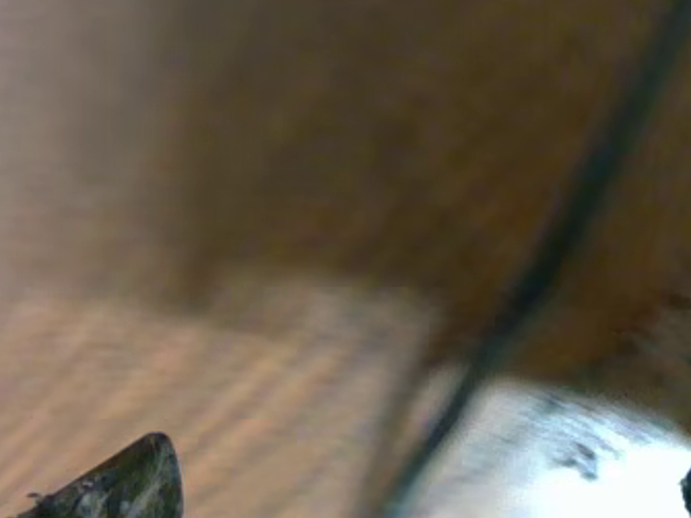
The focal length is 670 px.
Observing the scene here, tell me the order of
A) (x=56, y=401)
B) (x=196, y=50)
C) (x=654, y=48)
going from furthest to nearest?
(x=56, y=401)
(x=196, y=50)
(x=654, y=48)

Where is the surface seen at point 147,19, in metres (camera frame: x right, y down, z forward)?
(-0.035, -0.042, 0.123)

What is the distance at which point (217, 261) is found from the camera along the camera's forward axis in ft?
0.418

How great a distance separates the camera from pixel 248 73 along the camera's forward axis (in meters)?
0.118

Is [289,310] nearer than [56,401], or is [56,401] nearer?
[289,310]

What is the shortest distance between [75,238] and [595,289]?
0.099 metres

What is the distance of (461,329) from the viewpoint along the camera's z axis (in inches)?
4.42

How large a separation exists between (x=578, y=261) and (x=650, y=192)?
0.015m

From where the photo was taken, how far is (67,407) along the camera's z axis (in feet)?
0.486

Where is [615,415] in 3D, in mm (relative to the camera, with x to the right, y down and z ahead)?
(44, 26, 105)

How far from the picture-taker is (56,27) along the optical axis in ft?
0.427

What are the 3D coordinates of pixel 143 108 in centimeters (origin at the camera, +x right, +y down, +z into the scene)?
(-3.6, -2.7, 12.7)

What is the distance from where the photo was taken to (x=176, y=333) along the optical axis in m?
0.134

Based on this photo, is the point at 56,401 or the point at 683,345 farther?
the point at 56,401

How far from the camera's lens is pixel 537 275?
0.106 meters

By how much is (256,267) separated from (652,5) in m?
0.078

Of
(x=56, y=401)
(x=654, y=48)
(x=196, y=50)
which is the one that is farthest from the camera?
(x=56, y=401)

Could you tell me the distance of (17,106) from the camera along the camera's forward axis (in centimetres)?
13.7

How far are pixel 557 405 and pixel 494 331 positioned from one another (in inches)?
0.64

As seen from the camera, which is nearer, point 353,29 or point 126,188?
point 353,29

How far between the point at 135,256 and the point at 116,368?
24 millimetres

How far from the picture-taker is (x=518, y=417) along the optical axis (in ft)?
0.366

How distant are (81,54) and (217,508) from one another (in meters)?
0.092
